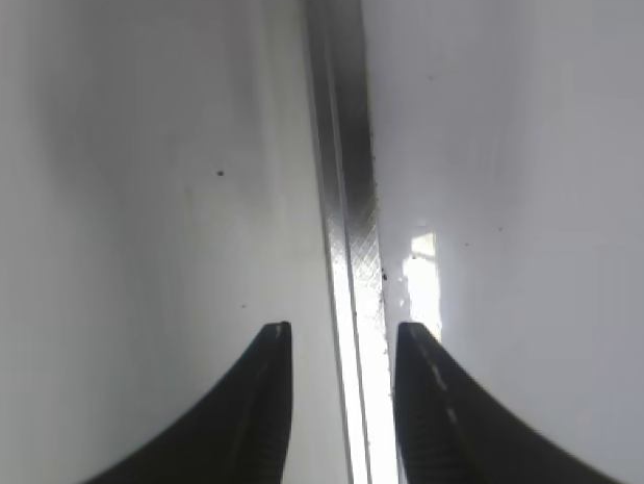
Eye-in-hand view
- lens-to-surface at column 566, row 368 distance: 6.7 inches
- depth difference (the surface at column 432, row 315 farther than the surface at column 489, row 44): 0.9 inches
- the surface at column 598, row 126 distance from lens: 5.8 inches
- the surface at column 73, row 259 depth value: 6.4 inches
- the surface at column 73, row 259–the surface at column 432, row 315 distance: 4.5 inches
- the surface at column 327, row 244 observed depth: 6.3 inches
